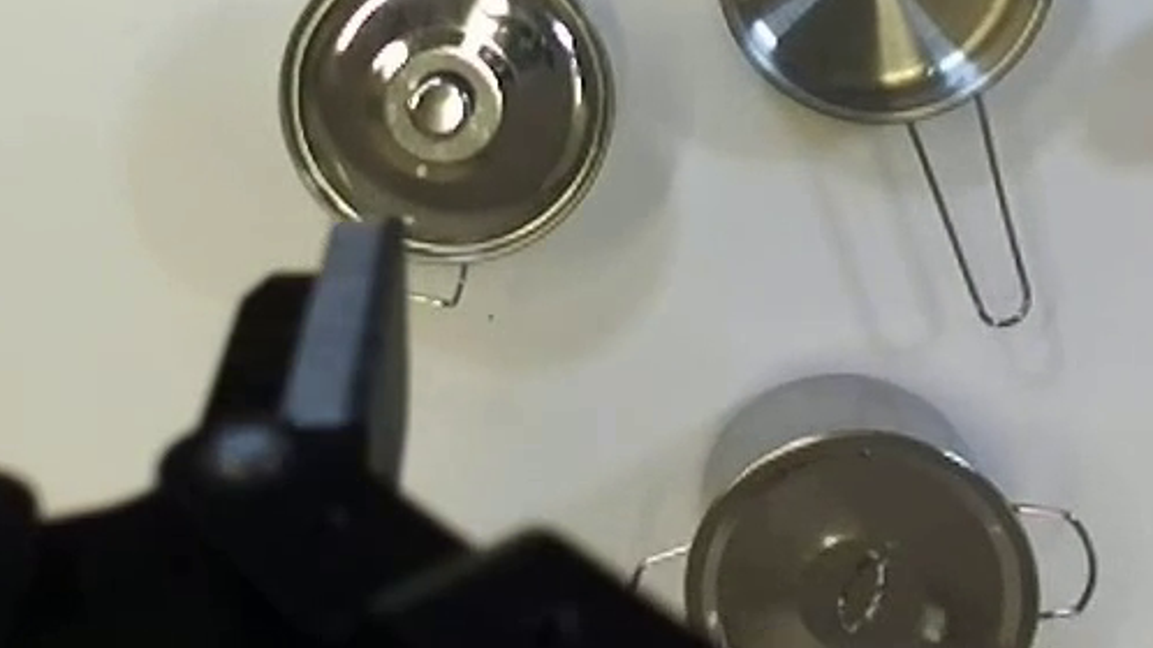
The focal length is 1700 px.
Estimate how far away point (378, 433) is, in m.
0.13
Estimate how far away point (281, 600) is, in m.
0.10
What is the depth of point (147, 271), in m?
0.57
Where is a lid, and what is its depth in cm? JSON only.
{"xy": [443, 54], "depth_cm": 51.1}
